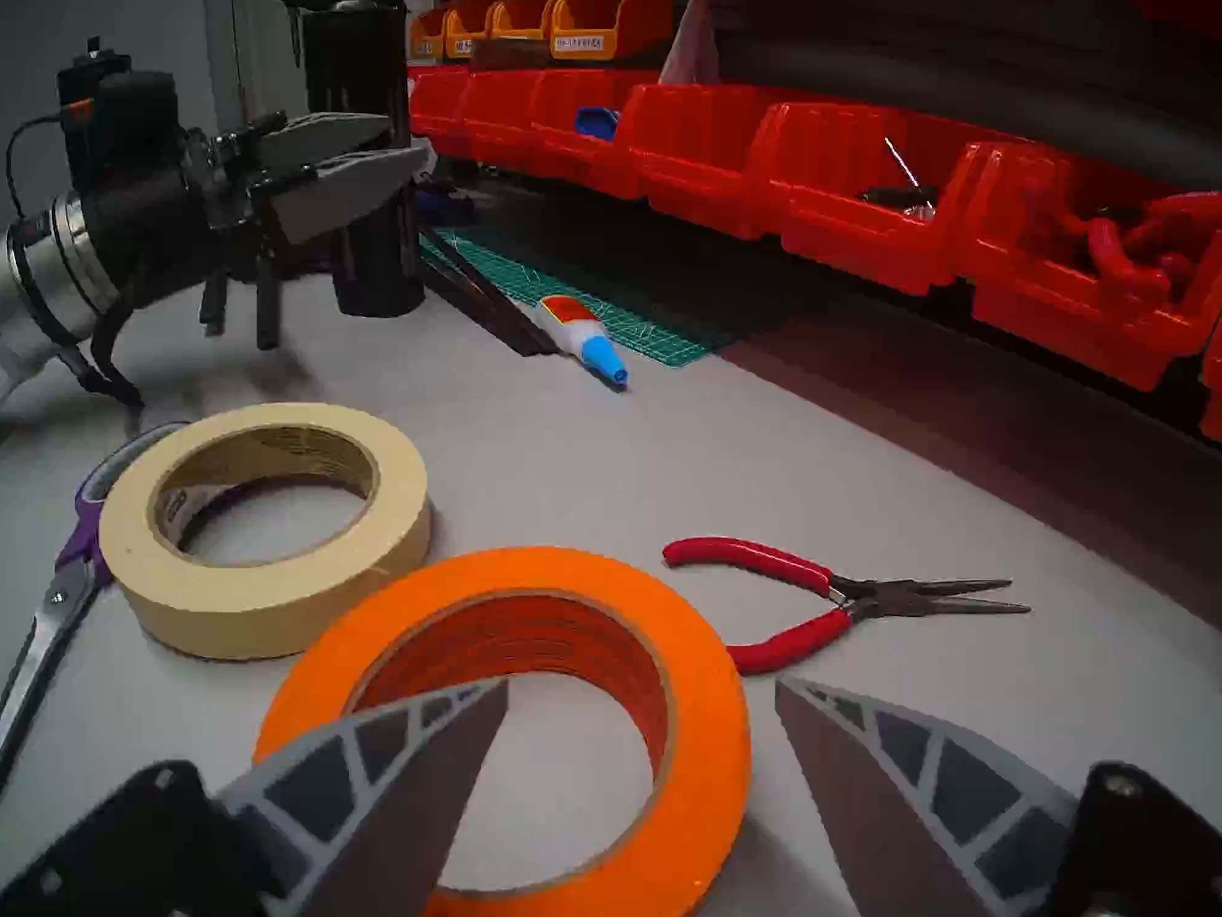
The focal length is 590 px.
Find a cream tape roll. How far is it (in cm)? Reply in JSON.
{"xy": [247, 611], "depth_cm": 16.7}
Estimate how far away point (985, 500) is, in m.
0.287
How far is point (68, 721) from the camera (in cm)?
15.4
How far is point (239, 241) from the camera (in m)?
0.238
